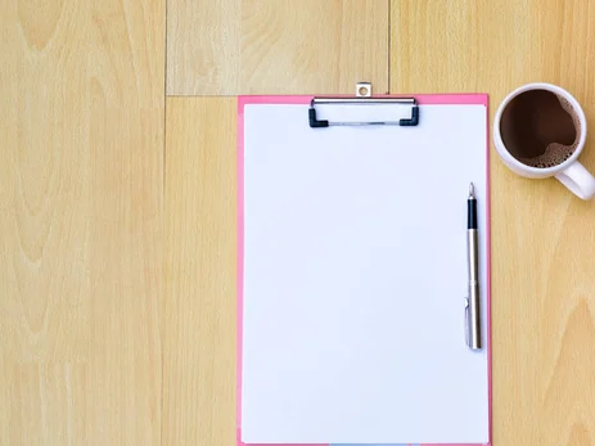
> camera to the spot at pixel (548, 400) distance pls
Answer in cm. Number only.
88.8
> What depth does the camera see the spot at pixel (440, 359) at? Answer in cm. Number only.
88.5
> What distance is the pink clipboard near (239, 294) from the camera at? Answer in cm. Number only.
88.9
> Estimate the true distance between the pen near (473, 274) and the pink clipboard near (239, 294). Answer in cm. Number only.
20.1
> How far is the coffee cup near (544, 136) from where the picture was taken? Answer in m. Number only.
0.875
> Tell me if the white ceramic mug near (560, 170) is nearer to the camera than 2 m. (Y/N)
Y
